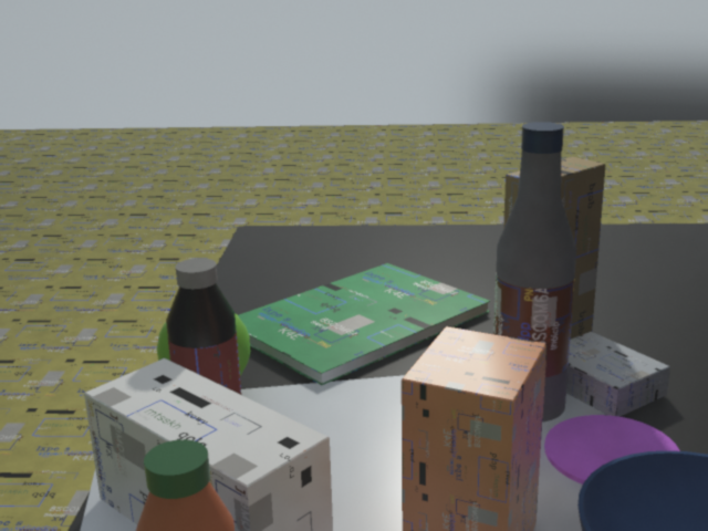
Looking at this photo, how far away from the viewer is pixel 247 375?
2.558 feet

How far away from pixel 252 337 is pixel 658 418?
36.8 centimetres

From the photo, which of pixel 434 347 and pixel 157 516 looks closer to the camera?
pixel 157 516

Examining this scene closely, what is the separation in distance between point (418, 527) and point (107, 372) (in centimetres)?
189.3

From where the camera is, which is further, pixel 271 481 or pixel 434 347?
pixel 434 347

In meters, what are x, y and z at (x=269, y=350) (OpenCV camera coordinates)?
(-0.079, 0.079, 0.811)

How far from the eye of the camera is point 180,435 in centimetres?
52.7

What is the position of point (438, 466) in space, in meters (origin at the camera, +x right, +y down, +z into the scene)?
(0.048, 0.115, 0.498)

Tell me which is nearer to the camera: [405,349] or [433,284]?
[405,349]

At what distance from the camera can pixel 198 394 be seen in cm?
57.4

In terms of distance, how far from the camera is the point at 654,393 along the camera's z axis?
71.4 cm

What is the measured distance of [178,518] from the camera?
405 millimetres

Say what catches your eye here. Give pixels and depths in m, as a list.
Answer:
- book [357,321]: 0.849 m
- box [237,434]: 0.527 m

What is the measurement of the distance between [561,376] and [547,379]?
1.5 cm

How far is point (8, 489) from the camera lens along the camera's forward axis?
180.4cm

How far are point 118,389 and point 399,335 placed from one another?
309 millimetres

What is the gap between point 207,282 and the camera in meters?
0.641

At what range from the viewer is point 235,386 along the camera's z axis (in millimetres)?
673
